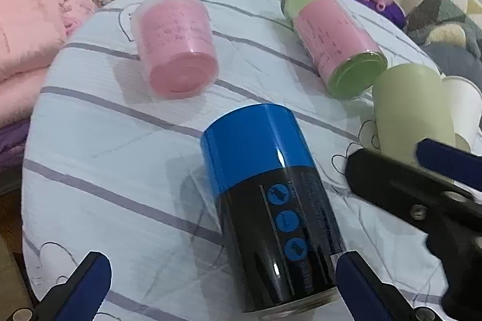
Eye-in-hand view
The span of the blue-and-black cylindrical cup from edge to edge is 6 cm.
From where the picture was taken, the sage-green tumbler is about 19 cm away.
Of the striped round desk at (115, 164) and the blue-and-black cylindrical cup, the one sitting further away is the striped round desk.
